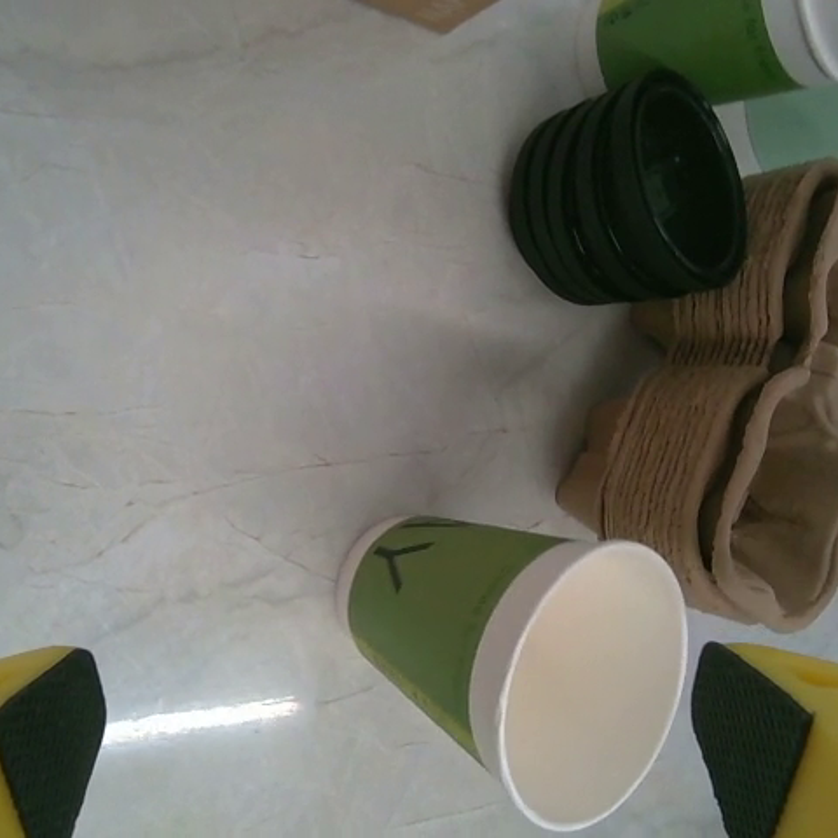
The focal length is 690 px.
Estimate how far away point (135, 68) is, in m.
0.218
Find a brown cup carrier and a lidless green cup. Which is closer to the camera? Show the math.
Brown cup carrier: at (734, 463), depth ≈ 26.9 cm
Lidless green cup: at (597, 662), depth ≈ 24.1 cm
Depths: 24.1 < 26.9
Closer: lidless green cup
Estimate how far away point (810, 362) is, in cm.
29.0
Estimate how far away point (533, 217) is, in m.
0.289
